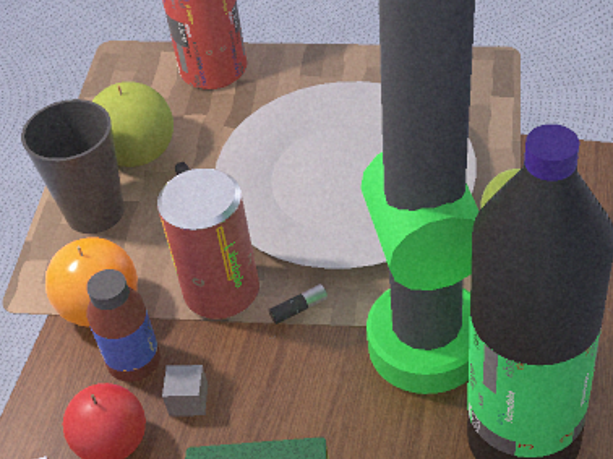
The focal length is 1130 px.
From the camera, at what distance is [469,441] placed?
2.805 feet

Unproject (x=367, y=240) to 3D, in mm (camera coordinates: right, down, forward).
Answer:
(54, 10, 995)

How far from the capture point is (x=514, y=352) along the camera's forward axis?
0.715 metres

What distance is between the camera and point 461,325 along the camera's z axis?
0.889 m

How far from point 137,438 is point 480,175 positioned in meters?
0.404

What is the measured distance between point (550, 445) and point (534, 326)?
5.67 inches

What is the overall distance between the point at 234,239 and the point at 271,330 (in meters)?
0.097

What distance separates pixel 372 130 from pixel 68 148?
0.935 ft

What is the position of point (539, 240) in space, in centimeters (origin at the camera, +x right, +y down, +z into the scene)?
(13.5, 0.7, 65.1)

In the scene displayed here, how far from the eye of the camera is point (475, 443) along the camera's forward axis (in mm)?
835

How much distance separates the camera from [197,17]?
109.1 centimetres

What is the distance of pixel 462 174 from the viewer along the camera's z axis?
2.477ft

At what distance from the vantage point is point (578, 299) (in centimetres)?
67.2

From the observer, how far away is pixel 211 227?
0.877 meters
